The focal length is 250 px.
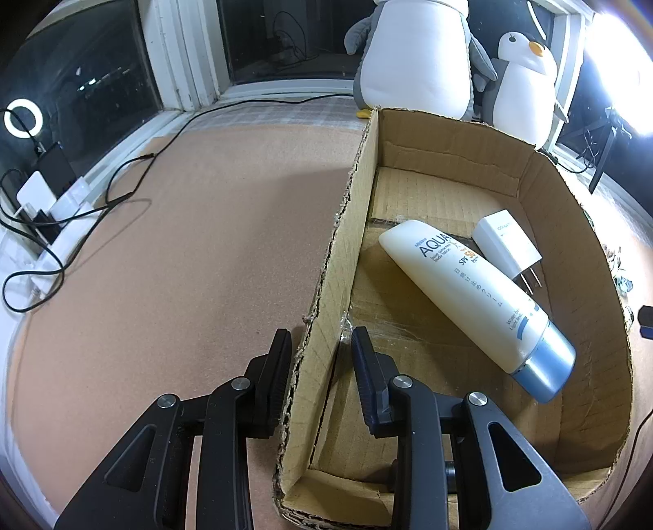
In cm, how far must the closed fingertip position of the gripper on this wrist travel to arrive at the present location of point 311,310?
5.8

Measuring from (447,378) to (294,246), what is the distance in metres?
0.13

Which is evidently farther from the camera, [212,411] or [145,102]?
[145,102]

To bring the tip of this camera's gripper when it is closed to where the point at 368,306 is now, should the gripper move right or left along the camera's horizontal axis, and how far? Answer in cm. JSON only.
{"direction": "right", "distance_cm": 2.7}

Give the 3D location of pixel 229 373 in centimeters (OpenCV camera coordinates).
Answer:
(-5.1, 5.7, 12.6)

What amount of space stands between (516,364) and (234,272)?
0.577 feet

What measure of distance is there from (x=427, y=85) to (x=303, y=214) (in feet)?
0.80

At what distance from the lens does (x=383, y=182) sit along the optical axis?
0.20 m

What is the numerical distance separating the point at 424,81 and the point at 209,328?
34.9cm

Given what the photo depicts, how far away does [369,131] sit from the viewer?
151 mm

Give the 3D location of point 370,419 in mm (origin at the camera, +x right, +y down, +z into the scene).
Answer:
(16, 47, 70)

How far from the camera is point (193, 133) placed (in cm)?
31.4

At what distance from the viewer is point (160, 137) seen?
0.32m

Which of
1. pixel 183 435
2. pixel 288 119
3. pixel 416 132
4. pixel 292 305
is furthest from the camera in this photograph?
pixel 288 119

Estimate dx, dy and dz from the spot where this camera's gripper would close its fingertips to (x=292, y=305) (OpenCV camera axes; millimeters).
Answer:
(-17, -15, 18)

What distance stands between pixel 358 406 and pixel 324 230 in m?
0.12

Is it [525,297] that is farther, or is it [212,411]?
[525,297]

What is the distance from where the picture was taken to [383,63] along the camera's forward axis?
23.5 centimetres

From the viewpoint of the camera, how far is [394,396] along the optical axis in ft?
0.24

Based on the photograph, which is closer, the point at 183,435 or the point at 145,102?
the point at 183,435

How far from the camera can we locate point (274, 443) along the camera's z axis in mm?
105

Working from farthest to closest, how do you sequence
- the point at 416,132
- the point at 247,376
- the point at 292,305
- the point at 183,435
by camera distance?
the point at 416,132
the point at 292,305
the point at 247,376
the point at 183,435

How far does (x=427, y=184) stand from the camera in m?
0.20

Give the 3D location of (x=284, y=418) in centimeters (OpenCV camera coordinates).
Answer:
(-1.0, 4.0, 6.0)

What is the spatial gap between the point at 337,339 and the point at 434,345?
0.06 metres

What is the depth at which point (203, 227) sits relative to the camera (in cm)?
19.0

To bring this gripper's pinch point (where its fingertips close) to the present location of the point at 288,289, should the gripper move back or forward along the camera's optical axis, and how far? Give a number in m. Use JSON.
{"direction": "forward", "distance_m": 0.024}
